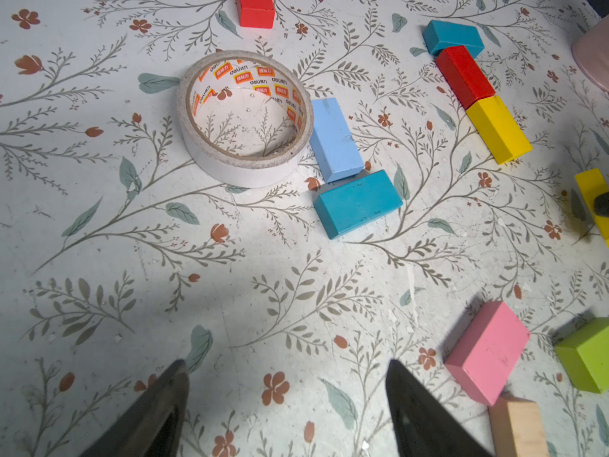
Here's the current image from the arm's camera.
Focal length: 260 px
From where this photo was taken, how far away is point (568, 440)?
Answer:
About 19.3 cm.
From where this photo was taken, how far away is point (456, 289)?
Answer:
About 20.3 cm.
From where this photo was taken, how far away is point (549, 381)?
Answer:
About 20.3 cm.
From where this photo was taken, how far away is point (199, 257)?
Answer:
About 15.6 cm.
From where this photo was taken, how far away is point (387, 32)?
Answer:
About 27.6 cm.
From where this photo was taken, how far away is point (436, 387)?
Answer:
About 17.7 cm.
